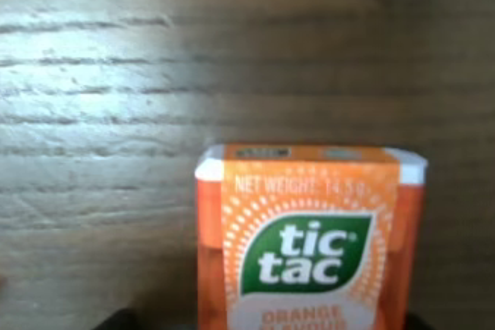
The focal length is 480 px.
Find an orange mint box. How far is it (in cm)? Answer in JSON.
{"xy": [308, 209], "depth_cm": 7.2}
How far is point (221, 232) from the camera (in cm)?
7.3
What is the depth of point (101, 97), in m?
0.087
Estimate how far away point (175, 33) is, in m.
0.085
